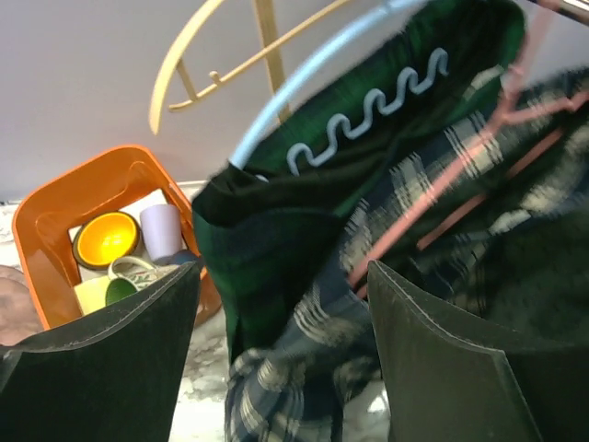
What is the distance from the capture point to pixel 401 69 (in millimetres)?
361

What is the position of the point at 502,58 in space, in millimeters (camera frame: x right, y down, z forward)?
(194, -156, 338)

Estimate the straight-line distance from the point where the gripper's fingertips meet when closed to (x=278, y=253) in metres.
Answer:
0.18

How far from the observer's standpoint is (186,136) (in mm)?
762

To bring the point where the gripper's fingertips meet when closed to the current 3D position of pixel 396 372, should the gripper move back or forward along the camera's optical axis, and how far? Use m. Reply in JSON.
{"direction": "back", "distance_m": 0.040}

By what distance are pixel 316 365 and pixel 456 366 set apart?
236 millimetres

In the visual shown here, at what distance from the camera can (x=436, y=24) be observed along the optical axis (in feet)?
1.17

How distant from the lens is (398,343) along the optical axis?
10.6cm

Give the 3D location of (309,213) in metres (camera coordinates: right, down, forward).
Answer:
(0.011, -0.008, 0.301)

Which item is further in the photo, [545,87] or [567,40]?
[567,40]

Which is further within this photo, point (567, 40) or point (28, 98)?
point (28, 98)

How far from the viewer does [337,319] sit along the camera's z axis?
223mm

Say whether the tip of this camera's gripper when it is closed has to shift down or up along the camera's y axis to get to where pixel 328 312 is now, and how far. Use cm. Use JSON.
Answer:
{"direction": "down", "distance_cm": 3.5}

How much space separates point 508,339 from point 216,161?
0.81 m

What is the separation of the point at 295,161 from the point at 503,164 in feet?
0.63

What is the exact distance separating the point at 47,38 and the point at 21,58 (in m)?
0.07

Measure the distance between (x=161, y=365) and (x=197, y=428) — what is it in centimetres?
57.9

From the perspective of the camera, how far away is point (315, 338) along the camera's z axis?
0.772 feet

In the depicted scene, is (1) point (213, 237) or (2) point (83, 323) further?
(1) point (213, 237)

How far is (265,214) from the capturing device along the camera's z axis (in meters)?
0.29

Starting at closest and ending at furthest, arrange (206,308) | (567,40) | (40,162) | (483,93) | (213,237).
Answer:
(213,237) < (483,93) < (567,40) < (206,308) < (40,162)

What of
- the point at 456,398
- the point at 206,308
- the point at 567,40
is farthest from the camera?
the point at 206,308

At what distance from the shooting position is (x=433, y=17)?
352 mm

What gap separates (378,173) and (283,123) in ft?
0.33

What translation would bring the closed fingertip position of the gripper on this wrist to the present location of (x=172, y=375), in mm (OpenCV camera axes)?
(-35, 30, -31)

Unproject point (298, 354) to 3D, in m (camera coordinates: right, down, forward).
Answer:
(0.001, 0.090, 0.247)

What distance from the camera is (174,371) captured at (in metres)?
0.12
